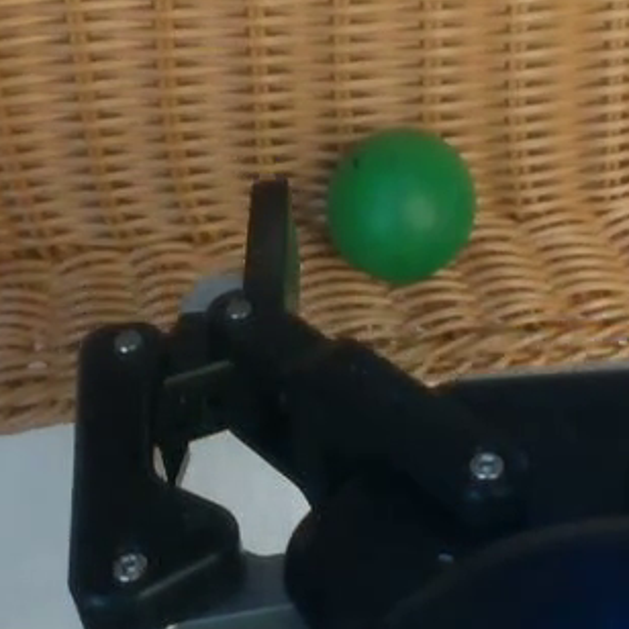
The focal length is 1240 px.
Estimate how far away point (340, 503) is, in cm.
14.5
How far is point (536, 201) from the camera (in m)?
0.395
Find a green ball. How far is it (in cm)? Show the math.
Location: (401, 188)
Opposite edges: (402, 129), (402, 282)
Apparent size = 282 − 129 = 153 px
Real size ≈ 4.5 cm
Depth = focal length × real size / apparent size = 1240 × 4.5 / 153 = 36.5 cm
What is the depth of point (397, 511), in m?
0.141
